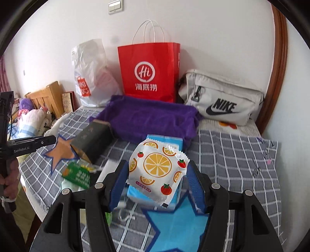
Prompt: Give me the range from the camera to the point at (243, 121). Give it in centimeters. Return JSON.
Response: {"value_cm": 40}

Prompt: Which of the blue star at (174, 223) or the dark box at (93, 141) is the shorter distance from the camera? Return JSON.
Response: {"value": "blue star"}

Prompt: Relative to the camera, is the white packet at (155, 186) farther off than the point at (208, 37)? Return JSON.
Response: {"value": false}

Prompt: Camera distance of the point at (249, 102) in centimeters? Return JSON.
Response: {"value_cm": 35}

